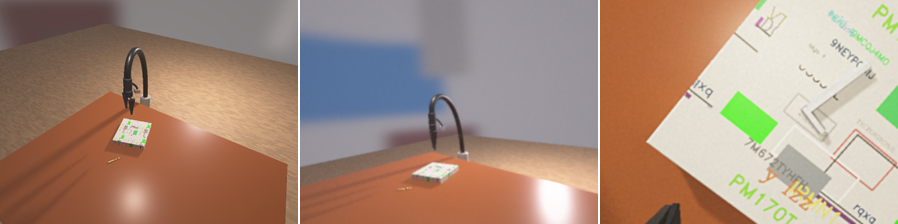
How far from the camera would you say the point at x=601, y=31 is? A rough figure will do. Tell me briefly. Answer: 25 cm, roughly.
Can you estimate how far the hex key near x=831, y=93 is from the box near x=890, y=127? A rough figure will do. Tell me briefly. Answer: Around 5 cm.
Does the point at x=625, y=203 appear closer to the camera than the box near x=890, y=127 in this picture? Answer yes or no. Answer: No
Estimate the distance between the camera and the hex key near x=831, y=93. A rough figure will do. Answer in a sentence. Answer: It's about 23 cm away.
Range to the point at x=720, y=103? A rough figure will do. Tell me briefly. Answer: Approximately 23 cm.
